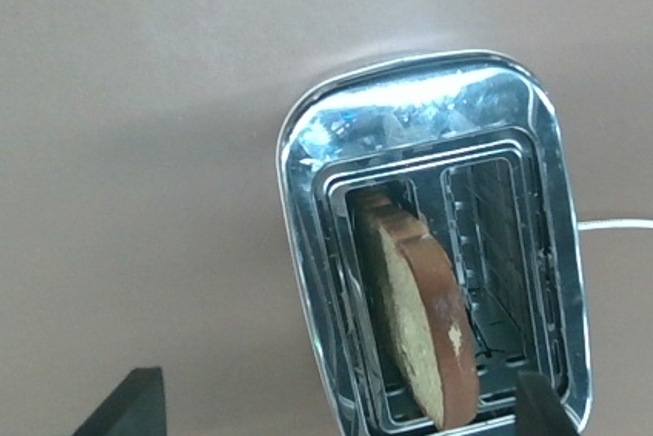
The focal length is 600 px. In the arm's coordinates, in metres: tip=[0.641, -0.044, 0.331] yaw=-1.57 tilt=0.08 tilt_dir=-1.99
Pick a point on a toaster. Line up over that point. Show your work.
Toaster: pixel (313, 244)
Where the gripper would land: (340, 239)
Gap right in the picture ≈ -0.014 m
Gap up in the picture ≈ -0.003 m
Picture right, in the arm's axes = (cos(yaw), sin(yaw)) = (cos(-1.57), sin(-1.57)) = (0.001, -1.000)
Picture up, in the arm's axes = (-sin(yaw), cos(yaw)) = (1.000, 0.001)
Move = gap right × picture right + gap up × picture up = -0.014 × (0.001, -1.000) + (-0.003) × (1.000, 0.001) = (-0.003, 0.014) m
Goal = tip + move = (0.641, -0.044) + (-0.003, 0.014) = (0.638, -0.030) m
Length of the move = √((-0.003)² + 0.014²) = 0.014 m
Already lined up (within 0.02 m)? 0.014 < 0.02, so yes
